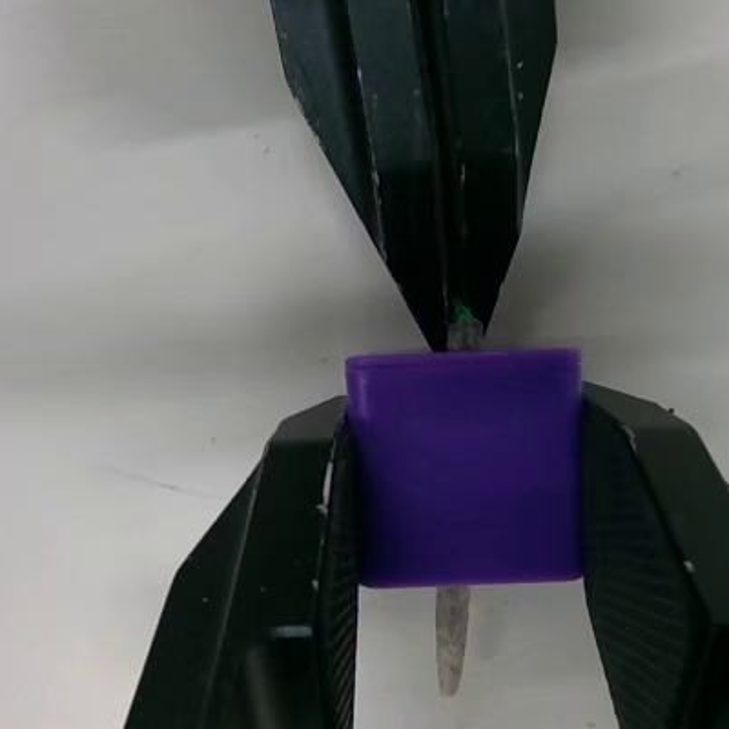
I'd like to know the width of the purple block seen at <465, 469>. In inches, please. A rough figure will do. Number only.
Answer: 1
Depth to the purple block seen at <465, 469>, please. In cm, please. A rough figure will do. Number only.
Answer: 8
